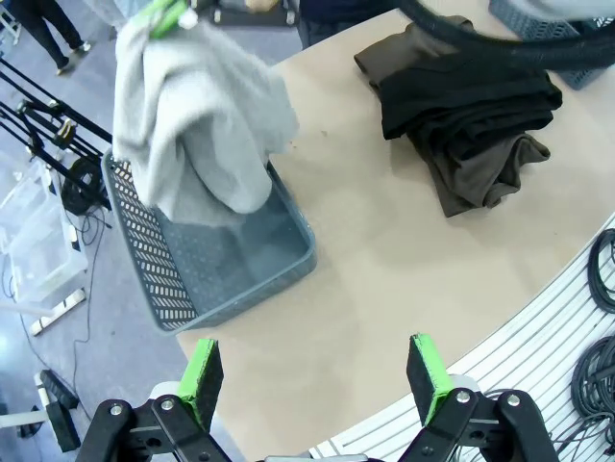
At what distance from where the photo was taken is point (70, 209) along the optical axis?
1641 mm

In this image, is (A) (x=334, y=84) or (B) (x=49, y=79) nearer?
(A) (x=334, y=84)

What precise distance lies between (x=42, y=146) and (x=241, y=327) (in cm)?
115.3

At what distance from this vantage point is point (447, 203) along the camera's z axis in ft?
1.606

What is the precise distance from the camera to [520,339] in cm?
55.7

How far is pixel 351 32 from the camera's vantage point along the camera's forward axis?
2.022 ft

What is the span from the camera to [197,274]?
1.731 feet

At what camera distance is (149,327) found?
145.1cm

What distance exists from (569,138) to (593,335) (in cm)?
41.0

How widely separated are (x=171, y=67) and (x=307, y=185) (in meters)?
0.362

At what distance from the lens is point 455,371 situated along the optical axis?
56.4 cm

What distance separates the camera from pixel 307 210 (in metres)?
0.534

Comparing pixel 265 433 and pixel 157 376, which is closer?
pixel 265 433

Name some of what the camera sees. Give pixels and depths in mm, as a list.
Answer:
- basket (240,278): 516 mm

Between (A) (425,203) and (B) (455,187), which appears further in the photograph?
(A) (425,203)

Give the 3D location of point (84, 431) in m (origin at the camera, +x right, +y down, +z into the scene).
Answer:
(-1.190, 1.060, 1.365)

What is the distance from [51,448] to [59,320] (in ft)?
2.724

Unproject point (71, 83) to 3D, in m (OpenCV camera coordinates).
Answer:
(-1.761, -1.126, 2.006)
